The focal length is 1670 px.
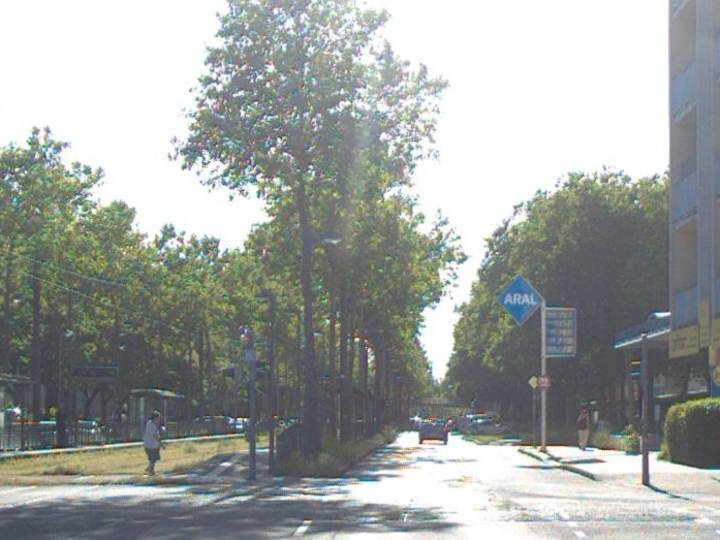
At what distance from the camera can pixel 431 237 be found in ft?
245

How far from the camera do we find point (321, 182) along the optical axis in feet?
161

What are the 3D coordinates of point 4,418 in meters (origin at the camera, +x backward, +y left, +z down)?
(-59.50, 12.44, 5.02)

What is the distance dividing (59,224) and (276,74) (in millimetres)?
16177

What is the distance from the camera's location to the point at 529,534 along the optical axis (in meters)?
21.2

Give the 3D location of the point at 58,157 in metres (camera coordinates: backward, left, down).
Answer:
(-63.07, 11.08, -3.93)

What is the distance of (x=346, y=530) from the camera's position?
21992 millimetres

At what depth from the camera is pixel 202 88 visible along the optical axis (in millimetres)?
47476

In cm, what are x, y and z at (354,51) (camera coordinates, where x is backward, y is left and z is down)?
(-4871, 13, -598)

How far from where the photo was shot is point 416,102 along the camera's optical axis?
50.7 m

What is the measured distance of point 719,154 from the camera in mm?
43833

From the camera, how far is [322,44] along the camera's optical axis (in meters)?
48.4

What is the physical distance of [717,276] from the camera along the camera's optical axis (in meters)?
43.6
